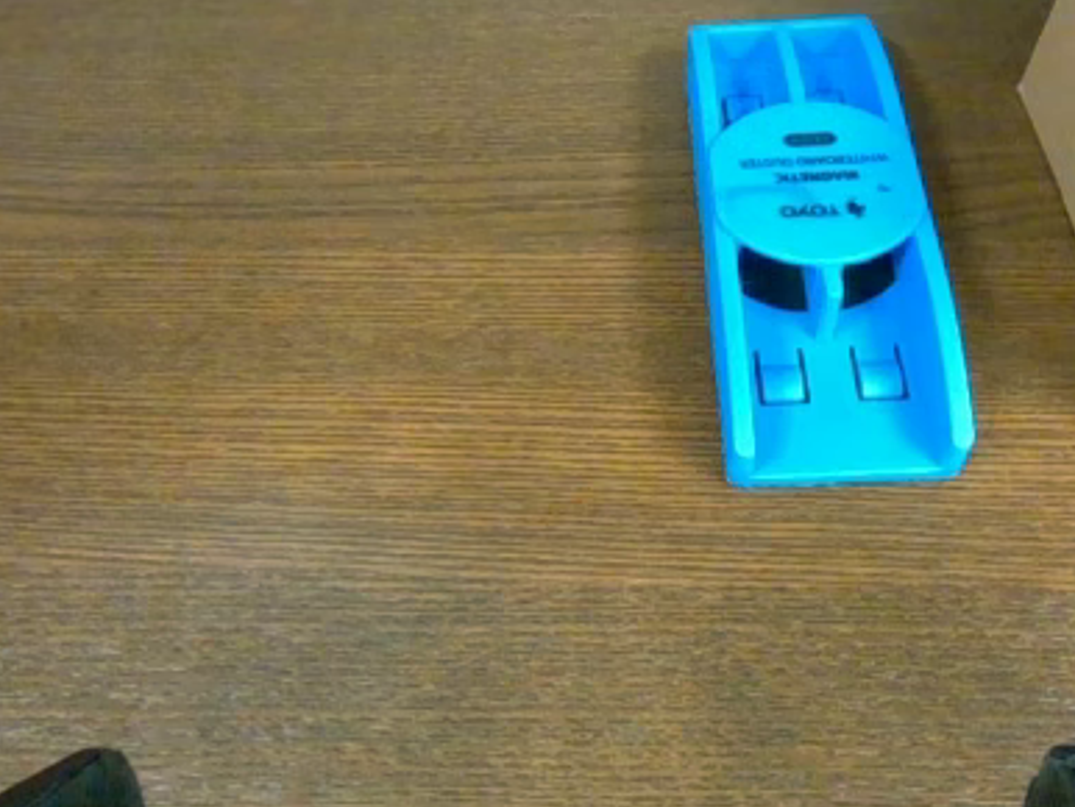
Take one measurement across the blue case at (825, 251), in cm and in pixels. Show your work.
Physical size ≈ 5.3 cm
Edge pixels: (707, 264), (937, 240)
Size in pixels = √((937 - 707)² + (264 - 240)²) = 231 px
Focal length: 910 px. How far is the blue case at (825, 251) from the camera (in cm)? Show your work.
Depth = focal length × physical size / size in pixels = 910 × 5.3 / 231 = 20.9 cm
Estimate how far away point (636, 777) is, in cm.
17.7
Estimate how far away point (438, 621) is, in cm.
19.4
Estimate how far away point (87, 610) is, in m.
0.198
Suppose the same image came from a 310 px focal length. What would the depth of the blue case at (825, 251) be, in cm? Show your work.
Depth = focal length × physical size / size in pixels = 310 × 5.3 / 231 = 7.1 cm
